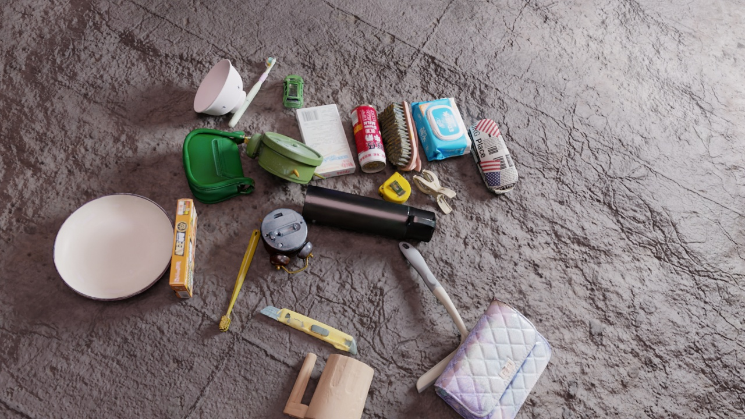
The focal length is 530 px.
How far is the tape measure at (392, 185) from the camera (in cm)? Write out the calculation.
Edges: (385, 200), (407, 179)
Actual size across the view ~ 5.8 cm
Apparent size = sqrt((407 - 385)**2 + (200 - 179)**2) = 30 px
Distance from the camera = focal length * actual size / apparent size = 530 * 5.8 / 30 = 102.5 cm
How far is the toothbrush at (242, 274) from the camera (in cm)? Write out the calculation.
Edges: (257, 229), (222, 331)
Actual size across the view ~ 18.8 cm
Apparent size = sqrt((257 - 222)**2 + (331 - 229)**2) = 108 px
Distance from the camera = focal length * actual size / apparent size = 530 * 18.8 / 108 = 92.3 cm
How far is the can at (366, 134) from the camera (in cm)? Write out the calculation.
Edges: (362, 105), (374, 173)
Actual size across the view ~ 13.9 cm
Apparent size = sqrt((374 - 362)**2 + (173 - 105)**2) = 69 px
Distance from the camera = focal length * actual size / apparent size = 530 * 13.9 / 69 = 106.8 cm
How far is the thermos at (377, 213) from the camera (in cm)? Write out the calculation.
Edges: (303, 202), (434, 229)
Actual size across the view ~ 24.6 cm
Apparent size = sqrt((434 - 303)**2 + (229 - 202)**2) = 134 px
Distance from the camera = focal length * actual size / apparent size = 530 * 24.6 / 134 = 97.3 cm
